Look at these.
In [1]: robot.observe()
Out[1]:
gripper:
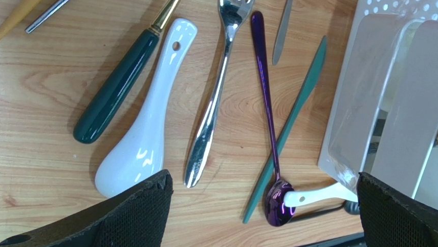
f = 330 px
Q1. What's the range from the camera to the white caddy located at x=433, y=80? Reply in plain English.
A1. Looks like 183 millimetres.

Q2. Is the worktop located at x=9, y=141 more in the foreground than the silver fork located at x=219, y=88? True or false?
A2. true

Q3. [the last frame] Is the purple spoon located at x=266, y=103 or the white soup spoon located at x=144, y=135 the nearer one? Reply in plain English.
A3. The white soup spoon is closer.

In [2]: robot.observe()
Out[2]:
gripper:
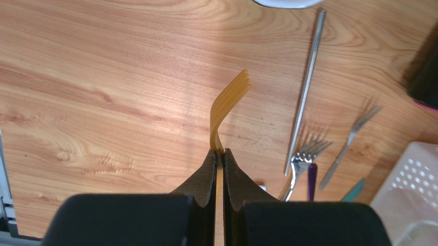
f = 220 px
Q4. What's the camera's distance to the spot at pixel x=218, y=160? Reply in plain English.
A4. The depth is 122 millimetres.

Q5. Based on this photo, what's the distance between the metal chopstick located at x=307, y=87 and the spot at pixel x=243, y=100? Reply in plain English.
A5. 67 millimetres

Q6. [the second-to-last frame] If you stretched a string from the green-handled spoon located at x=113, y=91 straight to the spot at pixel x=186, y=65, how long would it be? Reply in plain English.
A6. Best guess: 54 millimetres.

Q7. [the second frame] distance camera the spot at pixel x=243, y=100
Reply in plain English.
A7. About 234 millimetres from the camera.

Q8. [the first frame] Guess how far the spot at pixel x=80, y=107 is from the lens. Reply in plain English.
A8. Depth: 226 millimetres.

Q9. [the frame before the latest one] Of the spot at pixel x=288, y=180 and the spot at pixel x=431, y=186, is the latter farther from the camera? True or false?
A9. false

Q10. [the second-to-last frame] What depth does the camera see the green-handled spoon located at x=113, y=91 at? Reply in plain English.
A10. Looks like 218 millimetres.

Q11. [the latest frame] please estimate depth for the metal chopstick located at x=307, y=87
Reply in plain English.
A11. I'd estimate 228 millimetres.

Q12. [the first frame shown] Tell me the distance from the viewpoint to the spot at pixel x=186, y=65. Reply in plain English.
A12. Its depth is about 245 millimetres.

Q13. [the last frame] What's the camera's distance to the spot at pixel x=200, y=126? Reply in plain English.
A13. The camera is 250 millimetres from the spot at pixel x=200, y=126.

